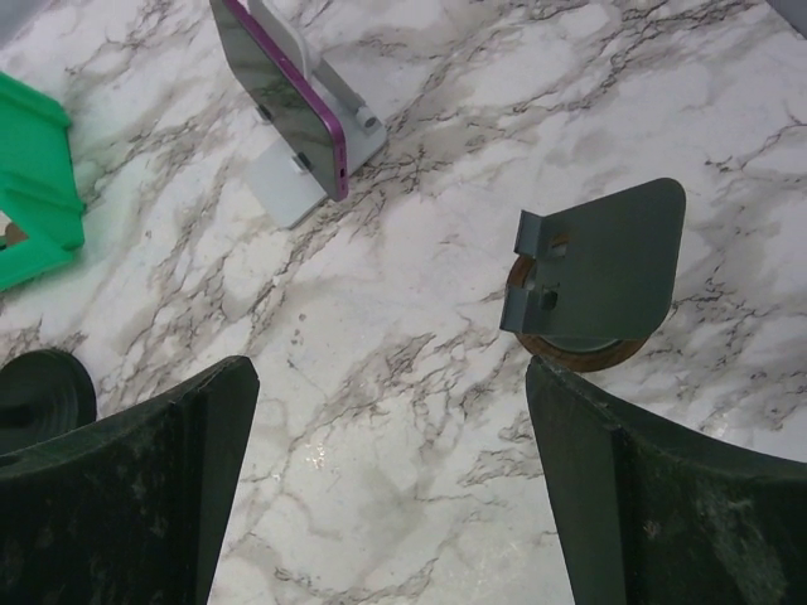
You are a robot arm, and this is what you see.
Prompt: Are my finger tips less than 13 cm off from the white stand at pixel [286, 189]?
[A] No [B] Yes
Response: [A] No

Prompt: The purple-edged phone closer than 9 cm to the fingertips?
[A] No [B] Yes
Response: [A] No

